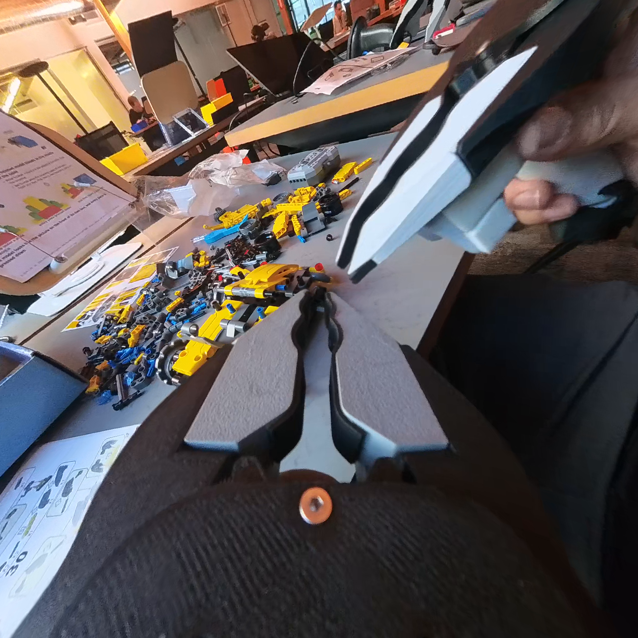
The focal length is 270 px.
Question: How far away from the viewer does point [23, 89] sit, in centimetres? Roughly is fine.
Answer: 430

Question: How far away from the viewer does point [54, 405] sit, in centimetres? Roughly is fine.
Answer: 26

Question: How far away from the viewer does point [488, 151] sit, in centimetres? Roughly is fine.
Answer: 10

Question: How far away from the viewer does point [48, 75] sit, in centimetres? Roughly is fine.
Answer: 466

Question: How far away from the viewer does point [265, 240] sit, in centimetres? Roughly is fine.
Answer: 36

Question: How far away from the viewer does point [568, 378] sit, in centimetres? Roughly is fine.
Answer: 22

